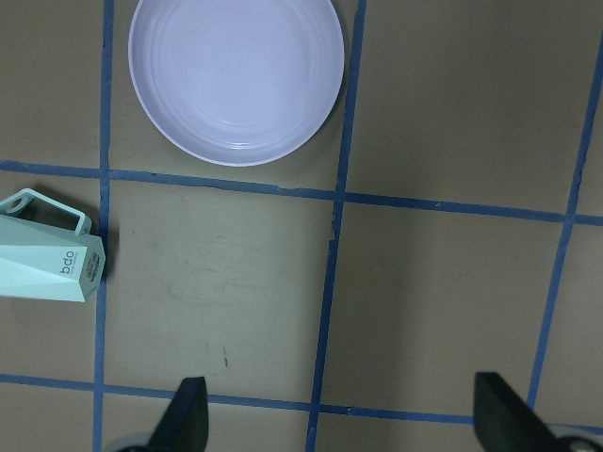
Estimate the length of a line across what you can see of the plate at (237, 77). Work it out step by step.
True size ≈ 19.5 cm
Edge pixels: (133, 82), (340, 82)
Apparent size = 340 - 133 = 207 px
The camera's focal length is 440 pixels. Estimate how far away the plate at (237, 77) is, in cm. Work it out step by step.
Distance = focal length × true size / apparent size = 440 × 19.5 / 207 = 41.4 cm
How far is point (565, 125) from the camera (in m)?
0.441
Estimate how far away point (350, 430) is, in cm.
49.6
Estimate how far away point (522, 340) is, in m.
0.479
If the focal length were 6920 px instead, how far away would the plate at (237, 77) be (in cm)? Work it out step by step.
Distance = focal length × true size / apparent size = 6920 × 19.5 / 207 = 651.9 cm
